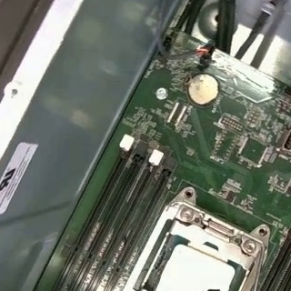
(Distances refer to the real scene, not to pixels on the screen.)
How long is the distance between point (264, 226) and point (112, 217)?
0.101 metres

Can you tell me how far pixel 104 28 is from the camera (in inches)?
6.07

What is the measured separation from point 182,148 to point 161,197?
0.036 meters

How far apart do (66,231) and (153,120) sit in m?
0.094

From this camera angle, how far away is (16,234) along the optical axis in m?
0.170

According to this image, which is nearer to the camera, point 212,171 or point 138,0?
point 138,0

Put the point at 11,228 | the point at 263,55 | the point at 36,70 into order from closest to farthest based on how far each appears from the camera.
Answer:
1. the point at 36,70
2. the point at 11,228
3. the point at 263,55

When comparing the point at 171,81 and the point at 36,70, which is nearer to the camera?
the point at 36,70

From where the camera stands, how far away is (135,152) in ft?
0.742

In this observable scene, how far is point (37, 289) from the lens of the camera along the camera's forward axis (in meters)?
0.243

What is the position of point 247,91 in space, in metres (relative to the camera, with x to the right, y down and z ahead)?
(0.068, -0.036, 0.240)

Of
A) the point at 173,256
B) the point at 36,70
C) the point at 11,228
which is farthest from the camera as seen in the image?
the point at 173,256

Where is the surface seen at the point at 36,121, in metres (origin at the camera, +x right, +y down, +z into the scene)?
(-0.039, -0.008, 0.134)

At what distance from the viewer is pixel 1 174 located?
0.127 m

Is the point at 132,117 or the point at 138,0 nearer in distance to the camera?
the point at 138,0

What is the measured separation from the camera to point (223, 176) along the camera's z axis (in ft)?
0.777

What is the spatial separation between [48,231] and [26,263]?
0.021 meters

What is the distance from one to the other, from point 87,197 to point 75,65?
12.1 centimetres

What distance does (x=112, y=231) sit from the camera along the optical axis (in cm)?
24.0

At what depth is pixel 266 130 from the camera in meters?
0.237

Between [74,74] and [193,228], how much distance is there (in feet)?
0.427

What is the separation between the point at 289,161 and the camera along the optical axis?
0.234 meters

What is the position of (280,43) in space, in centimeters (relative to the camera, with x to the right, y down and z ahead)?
(9.7, -7.4, 25.5)
